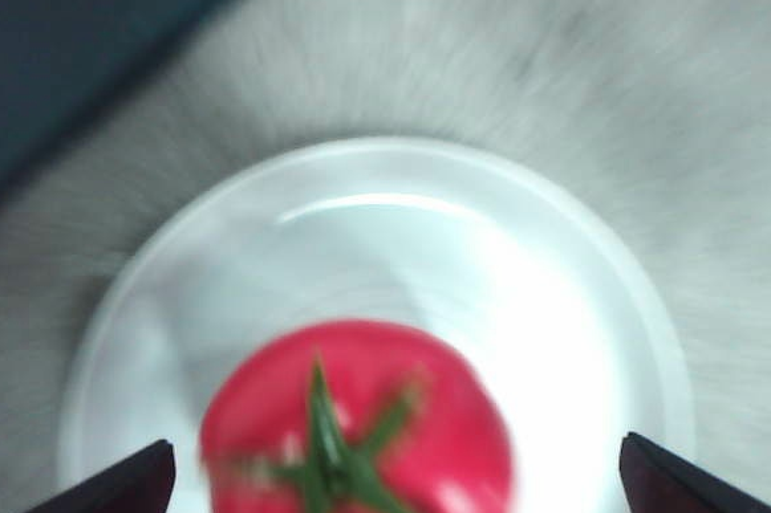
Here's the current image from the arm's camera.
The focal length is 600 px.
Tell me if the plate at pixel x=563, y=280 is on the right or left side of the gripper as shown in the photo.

right

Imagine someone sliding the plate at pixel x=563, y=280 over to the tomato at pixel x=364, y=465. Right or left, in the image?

left

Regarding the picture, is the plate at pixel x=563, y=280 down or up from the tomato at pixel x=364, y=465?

up

